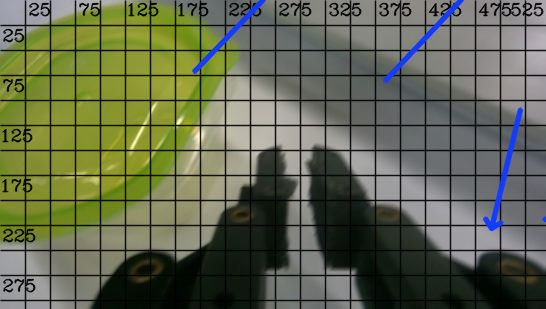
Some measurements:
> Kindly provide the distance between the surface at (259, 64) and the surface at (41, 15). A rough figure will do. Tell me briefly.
Estimated: 22 cm.
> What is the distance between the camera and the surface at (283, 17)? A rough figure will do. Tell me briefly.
The surface at (283, 17) sits about 19 cm away.
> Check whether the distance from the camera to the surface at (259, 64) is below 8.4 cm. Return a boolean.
false
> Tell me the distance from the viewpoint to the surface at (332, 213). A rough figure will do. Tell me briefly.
8 cm or so.
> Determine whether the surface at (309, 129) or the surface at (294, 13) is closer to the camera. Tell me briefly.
It's the surface at (309, 129).
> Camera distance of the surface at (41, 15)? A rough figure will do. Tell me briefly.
It's roughly 25 cm from the lens.
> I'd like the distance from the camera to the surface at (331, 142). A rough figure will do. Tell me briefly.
Looks like 15 cm.
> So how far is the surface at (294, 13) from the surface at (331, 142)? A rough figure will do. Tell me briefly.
They're about 9 cm apart.
